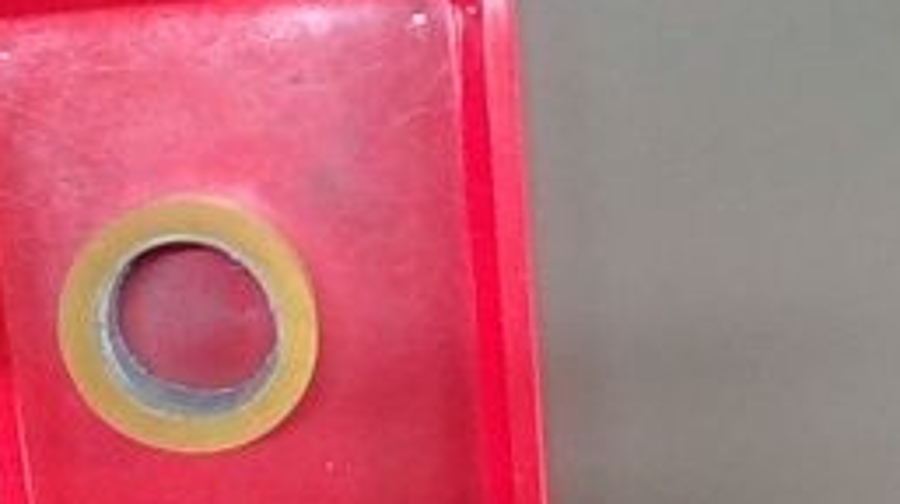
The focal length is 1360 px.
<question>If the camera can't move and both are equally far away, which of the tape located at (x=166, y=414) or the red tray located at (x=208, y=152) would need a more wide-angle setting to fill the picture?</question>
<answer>The red tray</answer>
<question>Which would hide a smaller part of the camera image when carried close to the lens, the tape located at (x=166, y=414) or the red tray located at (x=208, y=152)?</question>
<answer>The tape</answer>
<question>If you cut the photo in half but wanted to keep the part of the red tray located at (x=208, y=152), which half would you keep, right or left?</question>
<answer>Left</answer>
